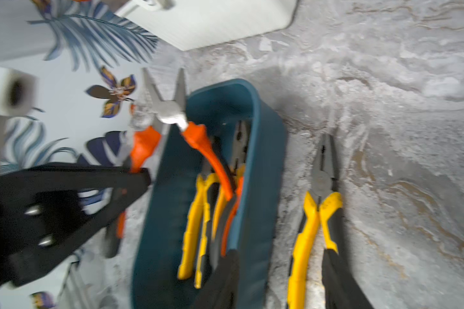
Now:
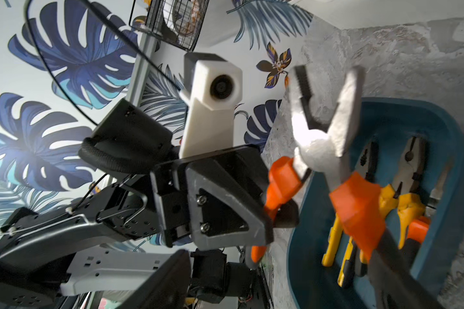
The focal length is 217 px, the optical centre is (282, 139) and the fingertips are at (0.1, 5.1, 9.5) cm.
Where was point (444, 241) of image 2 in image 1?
[262, 183]
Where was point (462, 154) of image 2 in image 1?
[258, 108]
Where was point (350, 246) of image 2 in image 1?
[203, 239]
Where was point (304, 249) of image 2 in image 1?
[156, 269]
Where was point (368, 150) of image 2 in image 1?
[213, 144]
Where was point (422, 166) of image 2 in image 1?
[248, 139]
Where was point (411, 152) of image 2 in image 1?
[240, 132]
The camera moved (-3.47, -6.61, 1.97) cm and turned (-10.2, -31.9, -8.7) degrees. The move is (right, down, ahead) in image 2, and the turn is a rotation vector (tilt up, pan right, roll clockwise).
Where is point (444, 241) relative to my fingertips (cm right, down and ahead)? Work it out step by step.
In image 1: (262, 183)
Lens distortion: small
Corrected for the turn = (262, 183) rotated by (10.2, 31.9, 8.7) degrees = (385, 152)
Disparity in y = 152 − 241 = -89 px
Pixels from centre = 152 − 139 = 13 px
Depth = (focal length × move down − pixels from centre × move ahead) ÷ disparity = (217 × (-6.61) − 13 × 1.97) ÷ (-89) = (-1434.37 − 25.61) ÷ (-89) = -1459.98 ÷ (-89) = 16.4 cm
Right of the camera ≈ 12.3 cm
Down from the camera ≈ 7.3 cm
Offset = (right, down, depth) − fingertips = (12.3, 7.3, 16.4) − (0.1, 5.1, 9.5) = (12.2, 2.2, 6.9) cm
Between the fingers? no
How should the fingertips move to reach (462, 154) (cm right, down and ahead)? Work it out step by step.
In image 1: (258, 108)
Lens distortion: small
Corrected for the turn = (258, 108) rotated by (10.2, 31.9, 8.7) degrees = (397, 67)
Disparity in y = 67 − 154 = -87 px
Pixels from centre = 67 − 139 = -72 px
Depth = (focal length × move down − pixels from centre × move ahead) ÷ disparity = (217 × (-6.61) − (-72) × 1.97) ÷ (-87) = (-1434.37 − (-141.84)) ÷ (-87) = -1292.53 ÷ (-87) = 14.9 cm
Right of the camera = (x − centre x) × depth ÷ focal length = (462 − 282) × 14.9 ÷ 217 = 12.4 cm
Down from the camera = (y − centre y) × depth ÷ focal length = (154 − 139) × 14.9 ÷ 217 = 1.0 cm
Offset = (right, down, depth) − fingertips = (12.4, 1.0, 14.9) − (0.1, 5.1, 9.5) = (12.3, -4.1, 5.4) cm
Between the fingers? no
